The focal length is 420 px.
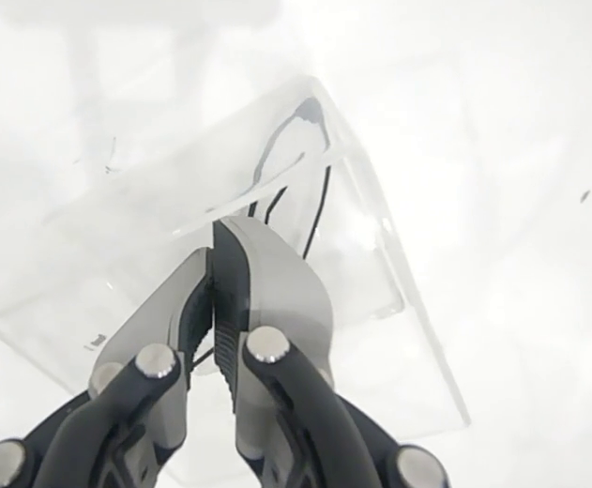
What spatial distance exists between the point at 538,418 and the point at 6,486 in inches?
8.25

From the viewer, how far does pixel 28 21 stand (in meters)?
0.087

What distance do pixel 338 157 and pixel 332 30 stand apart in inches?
1.26

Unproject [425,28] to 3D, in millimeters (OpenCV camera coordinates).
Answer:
(28, -50, 104)

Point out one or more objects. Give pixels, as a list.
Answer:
- clear plastic tray (446,380)

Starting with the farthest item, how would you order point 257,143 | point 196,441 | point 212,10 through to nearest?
point 196,441 > point 257,143 > point 212,10

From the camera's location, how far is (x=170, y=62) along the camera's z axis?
98 millimetres

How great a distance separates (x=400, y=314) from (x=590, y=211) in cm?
6.1

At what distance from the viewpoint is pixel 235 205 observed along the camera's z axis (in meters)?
0.124

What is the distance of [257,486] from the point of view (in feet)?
0.740

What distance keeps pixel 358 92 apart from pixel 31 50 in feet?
0.269

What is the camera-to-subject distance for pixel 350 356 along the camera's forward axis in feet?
0.554

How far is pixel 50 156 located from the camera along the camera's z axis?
0.106 m

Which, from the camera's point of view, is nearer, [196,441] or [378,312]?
[378,312]

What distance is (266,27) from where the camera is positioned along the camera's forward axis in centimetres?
9.8

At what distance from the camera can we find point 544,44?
11.1 centimetres

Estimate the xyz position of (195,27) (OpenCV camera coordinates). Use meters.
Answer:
(-0.024, -0.051, 0.095)

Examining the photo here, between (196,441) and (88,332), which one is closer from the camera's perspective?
(88,332)
